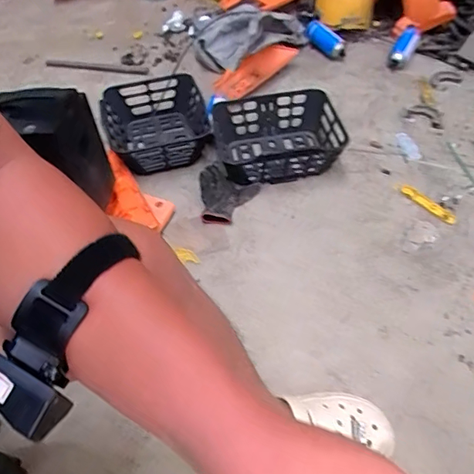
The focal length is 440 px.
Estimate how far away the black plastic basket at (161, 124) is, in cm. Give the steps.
Endpoints: (105, 134), (207, 112)
Actual size ≈ 28.8 cm
Size in the image = √((207 - 105)² + (134 - 112)²) = 104 px
Distance from the camera = focal length · actual size / size in the image = 440 · 28.8 / 104 = 121.8 cm
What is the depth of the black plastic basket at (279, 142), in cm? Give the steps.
Endpoints: (213, 135), (348, 135)
Actual size ≈ 36.0 cm
Size in the image = 348 - 213 = 135 px
Distance from the camera = focal length · actual size / size in the image = 440 · 36.0 / 135 = 117.3 cm
